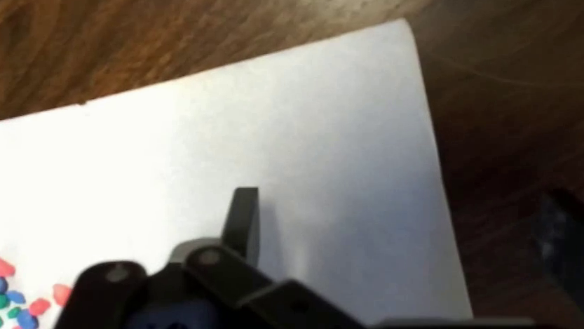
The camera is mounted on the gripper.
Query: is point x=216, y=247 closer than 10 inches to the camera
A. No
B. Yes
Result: B. Yes
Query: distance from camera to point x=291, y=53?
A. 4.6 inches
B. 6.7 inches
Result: B. 6.7 inches
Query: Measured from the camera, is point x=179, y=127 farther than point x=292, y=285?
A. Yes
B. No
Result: A. Yes
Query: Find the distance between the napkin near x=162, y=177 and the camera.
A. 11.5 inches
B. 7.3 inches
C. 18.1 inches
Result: B. 7.3 inches
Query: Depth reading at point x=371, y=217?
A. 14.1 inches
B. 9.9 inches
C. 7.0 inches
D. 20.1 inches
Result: C. 7.0 inches
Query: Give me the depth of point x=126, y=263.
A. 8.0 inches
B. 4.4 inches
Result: B. 4.4 inches
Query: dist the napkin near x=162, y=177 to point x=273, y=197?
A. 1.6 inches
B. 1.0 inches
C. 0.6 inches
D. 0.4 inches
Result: A. 1.6 inches
